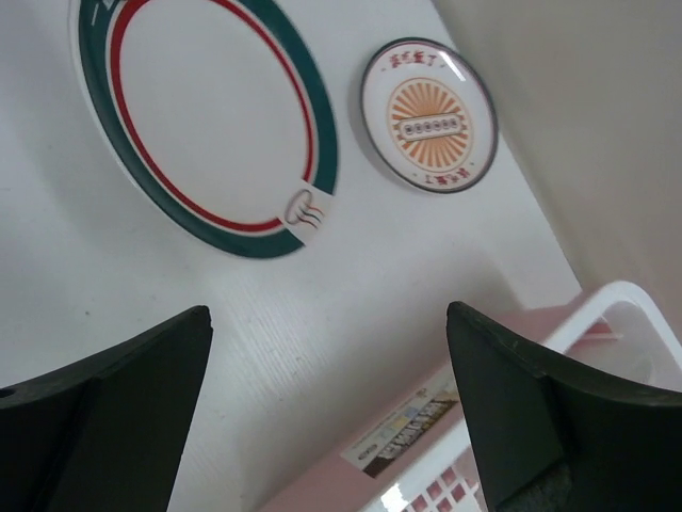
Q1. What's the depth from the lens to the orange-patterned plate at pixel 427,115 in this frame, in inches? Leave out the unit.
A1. 18.5

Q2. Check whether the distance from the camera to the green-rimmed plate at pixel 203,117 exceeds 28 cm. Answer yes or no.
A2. yes

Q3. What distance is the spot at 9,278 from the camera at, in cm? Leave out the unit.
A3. 31.0

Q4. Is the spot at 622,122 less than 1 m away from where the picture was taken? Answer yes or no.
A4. yes

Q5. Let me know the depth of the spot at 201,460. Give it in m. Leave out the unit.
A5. 0.343

